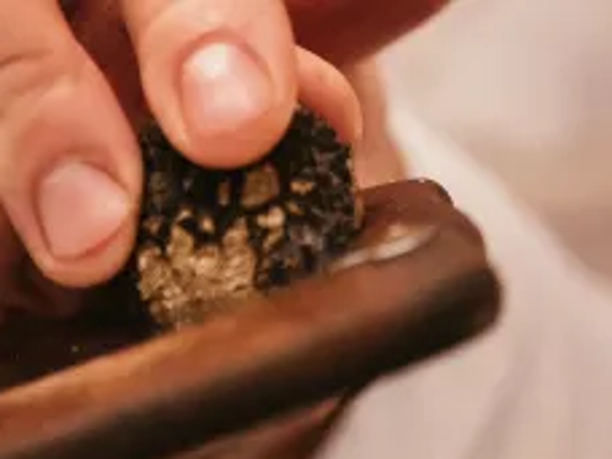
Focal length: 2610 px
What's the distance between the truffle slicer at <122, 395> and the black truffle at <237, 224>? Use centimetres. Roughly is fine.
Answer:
4
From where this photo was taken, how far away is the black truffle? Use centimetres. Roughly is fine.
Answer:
35
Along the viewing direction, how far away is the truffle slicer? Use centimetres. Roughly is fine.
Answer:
33
